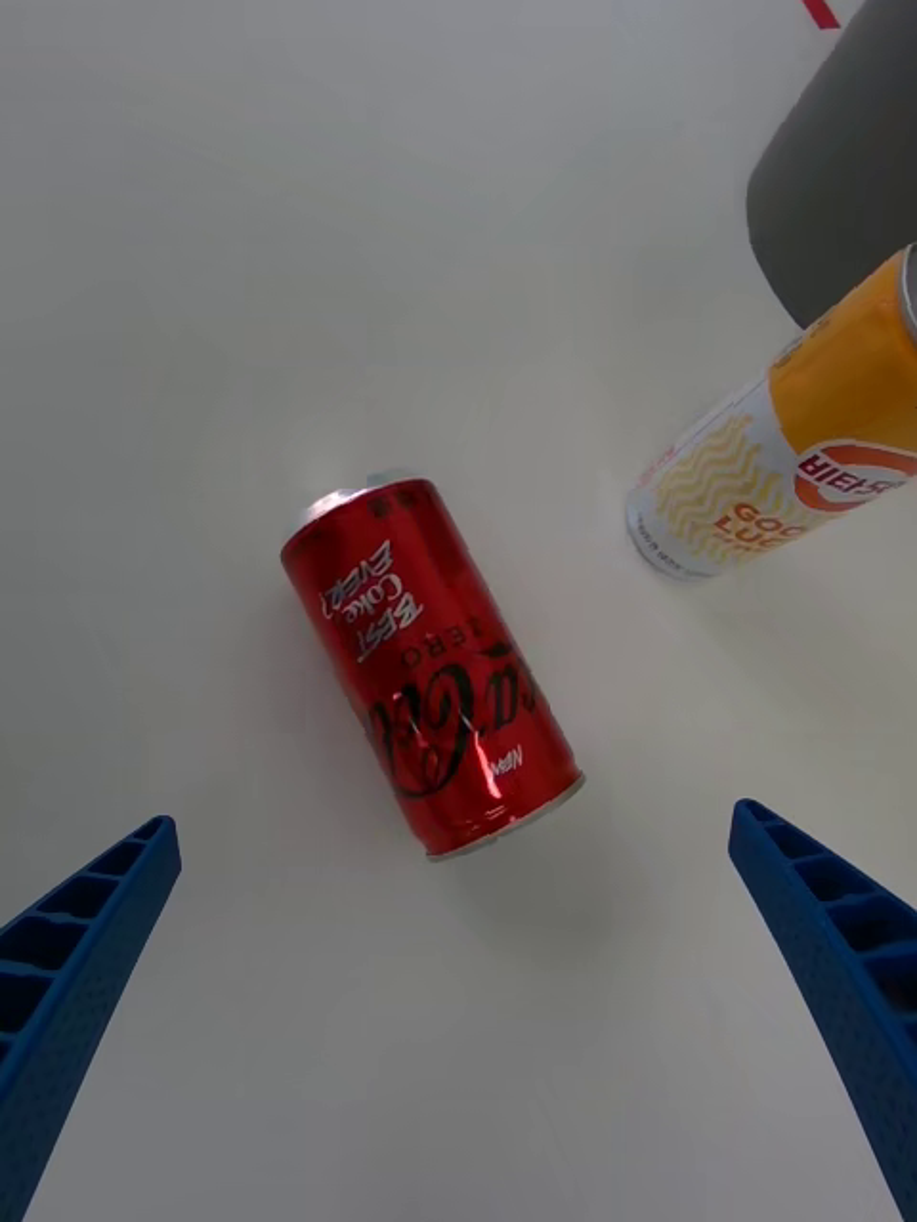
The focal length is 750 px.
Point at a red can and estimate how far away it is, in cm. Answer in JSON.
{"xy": [430, 690], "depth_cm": 20.0}
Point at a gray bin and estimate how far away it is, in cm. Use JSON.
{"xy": [839, 170], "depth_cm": 30.9}
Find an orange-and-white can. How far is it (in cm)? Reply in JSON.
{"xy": [784, 449], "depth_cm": 21.1}
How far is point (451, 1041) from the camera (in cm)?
22.7
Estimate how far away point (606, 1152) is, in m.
0.231
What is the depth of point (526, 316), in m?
0.307
